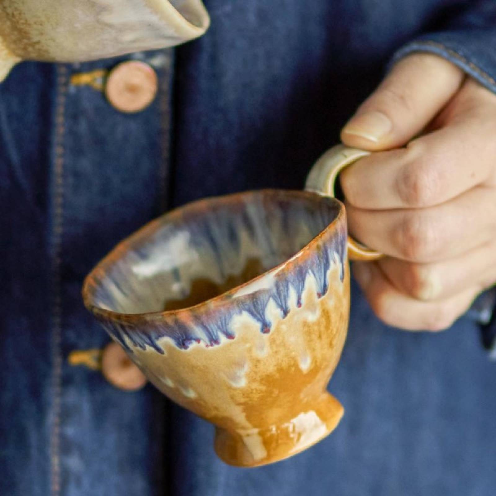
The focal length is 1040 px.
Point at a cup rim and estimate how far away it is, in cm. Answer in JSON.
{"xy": [172, 214], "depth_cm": 36.0}
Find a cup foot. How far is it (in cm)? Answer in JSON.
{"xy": [280, 436], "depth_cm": 33.0}
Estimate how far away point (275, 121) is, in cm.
38.9
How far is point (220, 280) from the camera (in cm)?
37.7
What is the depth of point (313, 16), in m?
0.385
